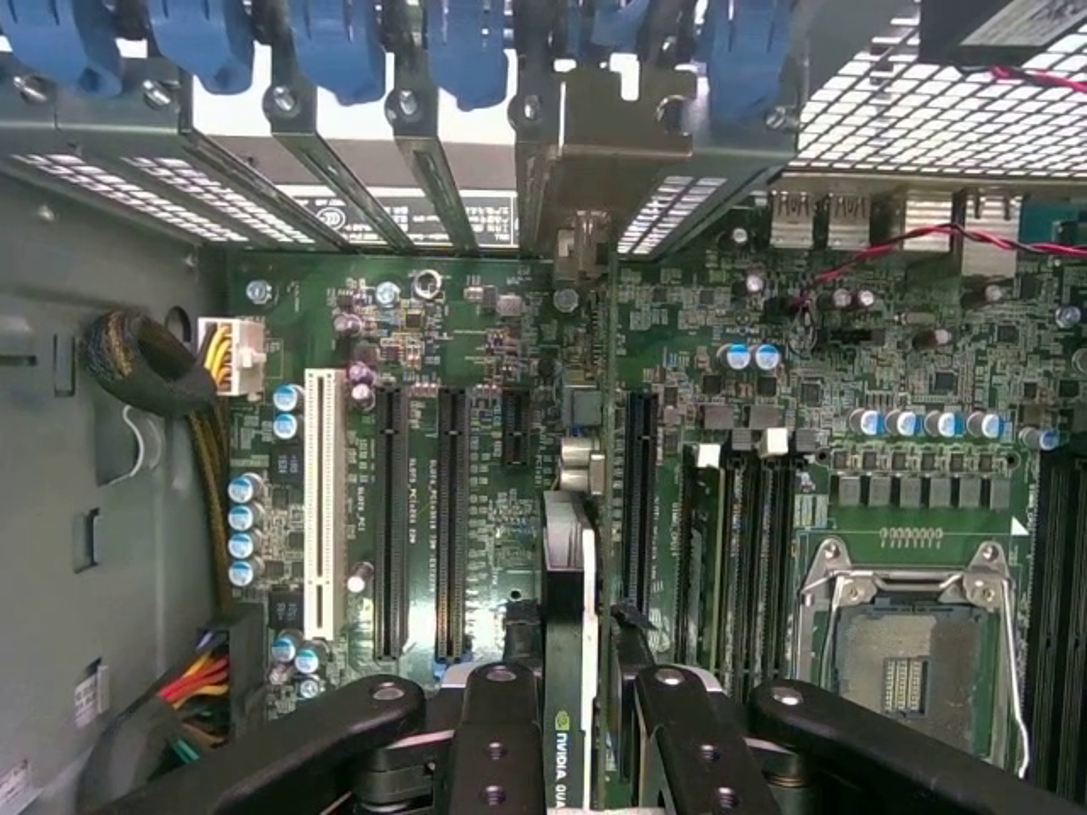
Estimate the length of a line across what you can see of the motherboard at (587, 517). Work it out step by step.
Real size: about 27.0 cm
Endpoints: (231, 520), (1034, 515)
Size in pixels = sqrt((1034 - 231)^2 + (520 - 515)^2) = 803 px
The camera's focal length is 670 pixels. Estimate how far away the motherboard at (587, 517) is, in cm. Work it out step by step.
Distance = focal length * real size / size in pixels = 670 * 27.0 / 803 = 22.5 cm
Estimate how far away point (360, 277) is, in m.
0.22
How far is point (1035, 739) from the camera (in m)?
0.23
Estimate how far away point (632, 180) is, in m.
0.13
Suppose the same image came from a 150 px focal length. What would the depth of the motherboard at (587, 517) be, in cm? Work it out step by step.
Distance = focal length * real size / size in pixels = 150 * 27.0 / 803 = 5.0 cm
